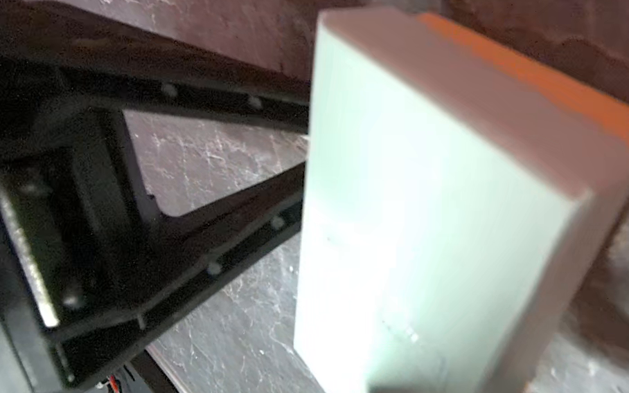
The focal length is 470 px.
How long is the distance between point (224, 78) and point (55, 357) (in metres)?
0.055

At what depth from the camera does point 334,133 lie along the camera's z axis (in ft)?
0.268

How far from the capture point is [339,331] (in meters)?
0.099

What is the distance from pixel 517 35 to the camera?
0.083 metres

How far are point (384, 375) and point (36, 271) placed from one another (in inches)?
2.43

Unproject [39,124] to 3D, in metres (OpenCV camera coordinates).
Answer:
(-0.042, -0.011, 0.090)

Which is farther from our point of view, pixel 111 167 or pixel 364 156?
pixel 111 167

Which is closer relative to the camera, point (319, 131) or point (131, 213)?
point (319, 131)

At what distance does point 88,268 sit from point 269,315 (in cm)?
10.9

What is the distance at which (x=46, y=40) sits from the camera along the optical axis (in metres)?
0.090

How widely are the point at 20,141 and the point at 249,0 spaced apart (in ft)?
0.246

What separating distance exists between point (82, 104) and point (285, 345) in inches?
5.34

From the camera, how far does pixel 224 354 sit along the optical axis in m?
0.255

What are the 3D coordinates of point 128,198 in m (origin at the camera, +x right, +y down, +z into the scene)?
(-0.038, 0.000, 0.115)

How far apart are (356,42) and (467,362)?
49 mm

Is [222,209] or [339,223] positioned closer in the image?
[339,223]

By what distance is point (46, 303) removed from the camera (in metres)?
0.097

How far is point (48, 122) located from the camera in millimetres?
90

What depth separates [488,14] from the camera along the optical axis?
0.283 ft

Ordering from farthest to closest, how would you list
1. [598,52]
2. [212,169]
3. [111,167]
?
[212,169], [111,167], [598,52]

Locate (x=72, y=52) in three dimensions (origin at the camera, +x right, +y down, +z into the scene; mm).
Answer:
(-37, -22, 88)

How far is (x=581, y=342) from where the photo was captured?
0.096 meters

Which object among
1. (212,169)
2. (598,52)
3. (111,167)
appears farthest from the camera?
(212,169)
